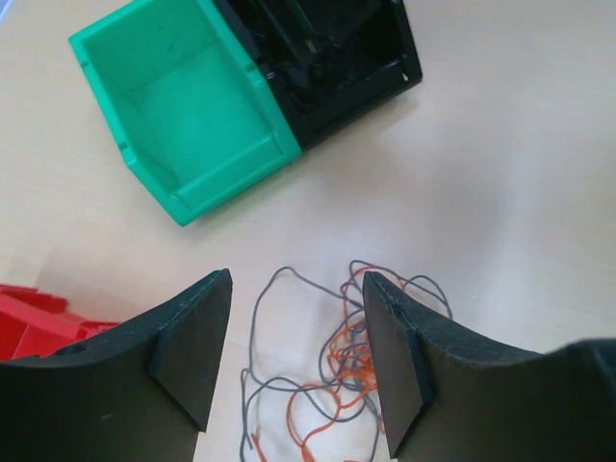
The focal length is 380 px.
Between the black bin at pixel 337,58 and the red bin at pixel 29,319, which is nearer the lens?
the red bin

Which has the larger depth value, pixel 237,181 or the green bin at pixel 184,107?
the green bin at pixel 184,107

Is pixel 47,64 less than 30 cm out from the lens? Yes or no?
no

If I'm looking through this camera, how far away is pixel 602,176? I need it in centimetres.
30.2 cm

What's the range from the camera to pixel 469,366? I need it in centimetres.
5.0 cm

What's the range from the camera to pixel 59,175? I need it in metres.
0.377 m

